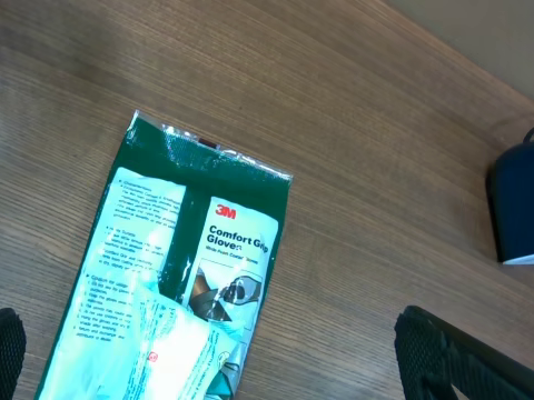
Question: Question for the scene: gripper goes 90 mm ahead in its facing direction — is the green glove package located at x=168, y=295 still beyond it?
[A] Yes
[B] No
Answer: [A] Yes

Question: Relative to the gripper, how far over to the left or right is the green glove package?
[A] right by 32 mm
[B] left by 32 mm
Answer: [B] left by 32 mm

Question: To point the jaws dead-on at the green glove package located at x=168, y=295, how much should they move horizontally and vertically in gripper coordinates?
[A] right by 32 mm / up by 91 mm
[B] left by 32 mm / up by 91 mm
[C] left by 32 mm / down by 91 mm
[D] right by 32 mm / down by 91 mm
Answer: [C] left by 32 mm / down by 91 mm

